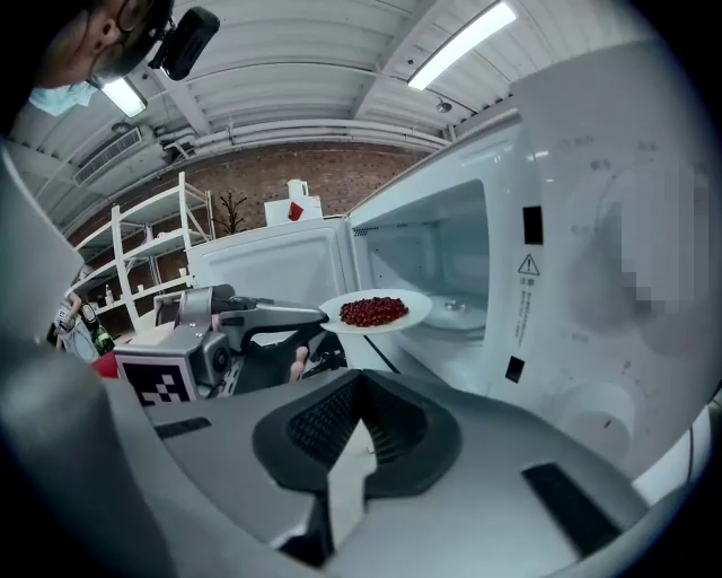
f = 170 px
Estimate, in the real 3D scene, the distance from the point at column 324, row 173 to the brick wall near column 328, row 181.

About 10.9 cm

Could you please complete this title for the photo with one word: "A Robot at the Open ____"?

Microwave

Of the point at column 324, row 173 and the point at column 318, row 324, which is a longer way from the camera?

The point at column 324, row 173

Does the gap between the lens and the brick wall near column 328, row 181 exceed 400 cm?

Nope

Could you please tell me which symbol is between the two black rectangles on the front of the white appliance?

A triangle with an exclamation mark is between the two black rectangles.

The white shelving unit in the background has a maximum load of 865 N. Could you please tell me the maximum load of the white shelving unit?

The maximum load of the white shelving unit is 865 N.

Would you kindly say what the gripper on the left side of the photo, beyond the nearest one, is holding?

It is holding a white plate with a pile of small dark red pieces on it.

